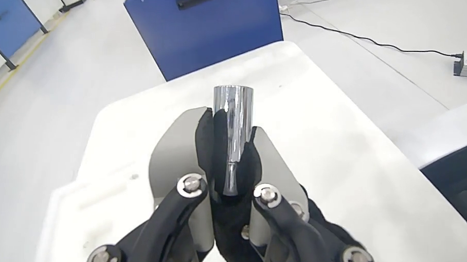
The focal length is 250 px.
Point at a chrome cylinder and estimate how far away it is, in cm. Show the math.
Position in the image: (230, 125)
Edges: (231, 195), (233, 85)
Span in the image = sqrt((233 - 231)**2 + (195 - 85)**2) = 110 px
Real span ~ 5.2 cm
Depth = focal length * real span / span in the image = 250 * 5.2 / 110 = 11.8 cm
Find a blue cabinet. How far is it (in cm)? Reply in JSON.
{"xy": [207, 12], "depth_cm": 68.3}
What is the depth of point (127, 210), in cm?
39.7
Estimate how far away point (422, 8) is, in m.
1.711
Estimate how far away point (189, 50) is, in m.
0.746
